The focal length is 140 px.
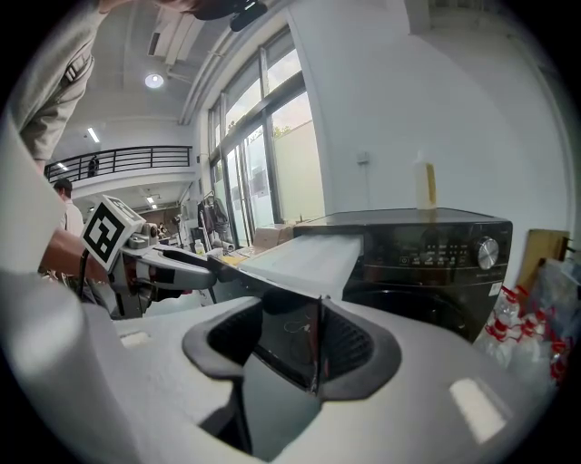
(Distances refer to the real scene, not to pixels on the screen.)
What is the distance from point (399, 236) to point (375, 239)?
0.169ft

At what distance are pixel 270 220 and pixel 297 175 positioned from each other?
872mm

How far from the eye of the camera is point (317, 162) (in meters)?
1.475

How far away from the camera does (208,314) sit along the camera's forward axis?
0.215ft

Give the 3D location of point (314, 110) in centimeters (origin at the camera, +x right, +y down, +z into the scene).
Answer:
(20.7, -114.2, 101.8)

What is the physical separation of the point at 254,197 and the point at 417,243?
96.55 inches

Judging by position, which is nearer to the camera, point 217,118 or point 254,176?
point 254,176

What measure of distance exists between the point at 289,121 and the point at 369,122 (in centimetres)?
123.9

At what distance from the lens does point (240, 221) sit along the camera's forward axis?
9.557 feet

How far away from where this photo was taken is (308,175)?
1600 millimetres

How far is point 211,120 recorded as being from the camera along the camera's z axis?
10.196 ft

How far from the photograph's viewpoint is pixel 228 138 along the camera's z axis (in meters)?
2.447

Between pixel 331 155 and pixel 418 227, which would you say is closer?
pixel 418 227

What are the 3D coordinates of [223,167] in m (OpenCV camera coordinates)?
(-1.597, -1.537, 2.843)

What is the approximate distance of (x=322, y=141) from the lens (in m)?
1.059

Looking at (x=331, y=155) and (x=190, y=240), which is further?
(x=190, y=240)

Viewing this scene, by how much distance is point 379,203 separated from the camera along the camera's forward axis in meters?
0.915

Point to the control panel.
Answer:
[454, 245]
